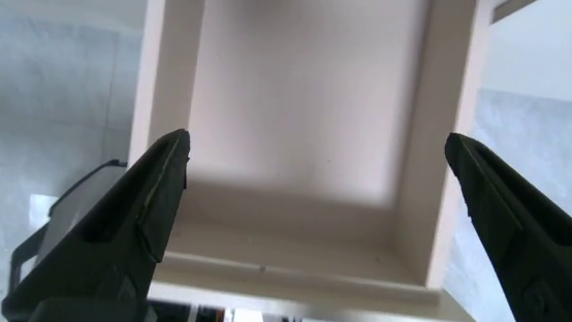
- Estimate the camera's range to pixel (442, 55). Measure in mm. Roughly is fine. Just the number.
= 416
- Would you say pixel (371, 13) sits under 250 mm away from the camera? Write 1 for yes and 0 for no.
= 0
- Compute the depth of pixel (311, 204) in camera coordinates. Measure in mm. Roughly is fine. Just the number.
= 504
